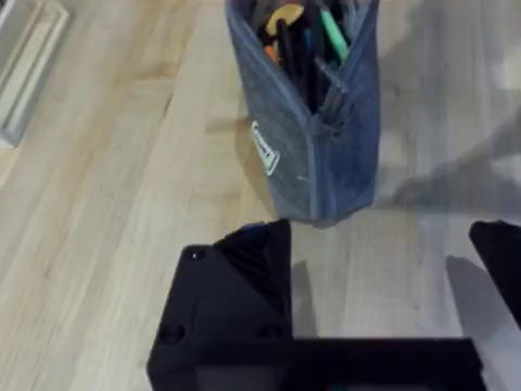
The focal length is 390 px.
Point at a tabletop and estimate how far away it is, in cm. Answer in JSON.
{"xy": [89, 250], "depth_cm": 31.8}
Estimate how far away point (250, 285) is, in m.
0.136
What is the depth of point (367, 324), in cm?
26.0
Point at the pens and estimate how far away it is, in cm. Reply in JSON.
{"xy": [306, 39], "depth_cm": 33.2}
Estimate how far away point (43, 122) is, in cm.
38.9
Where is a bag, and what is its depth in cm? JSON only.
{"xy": [312, 141], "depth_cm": 23.6}
